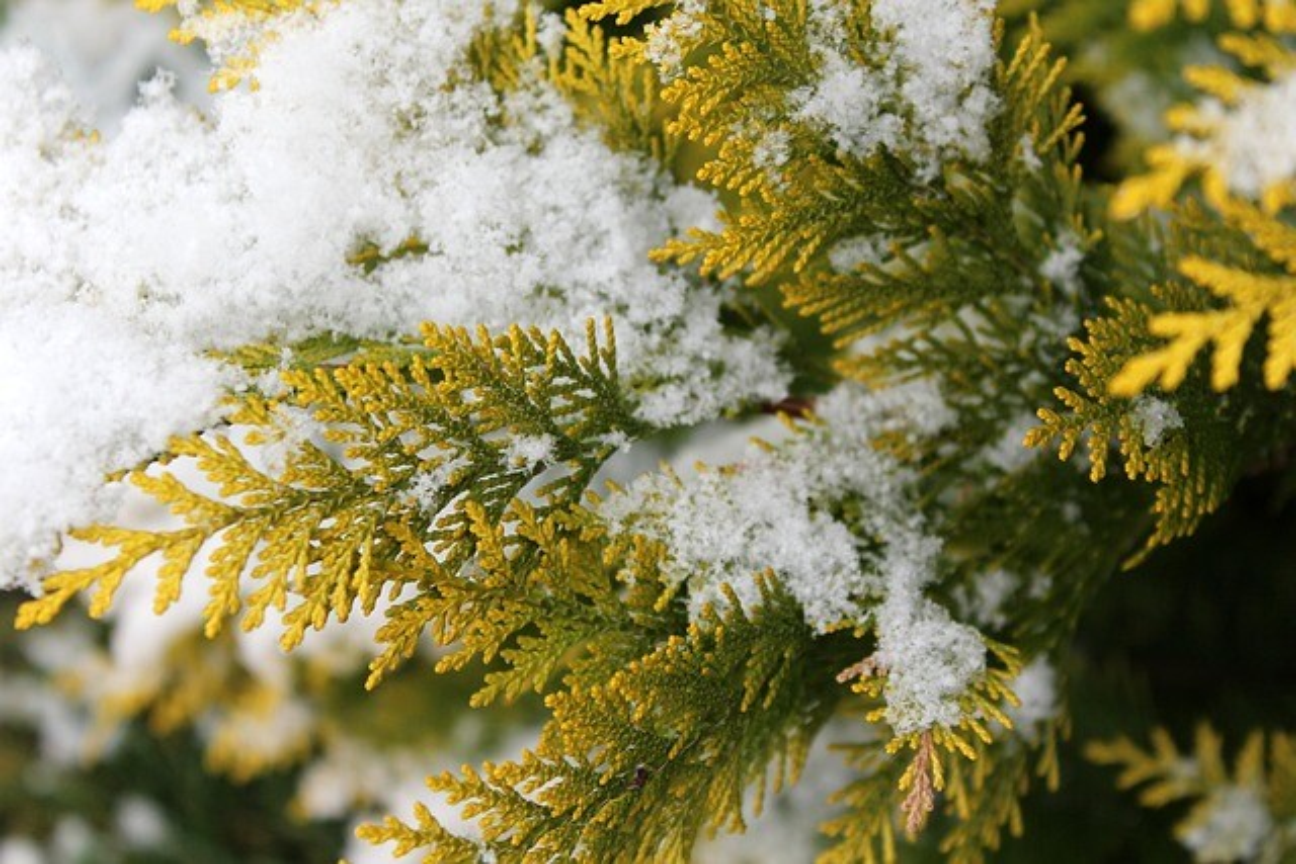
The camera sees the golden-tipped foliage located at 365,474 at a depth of 21 cm.
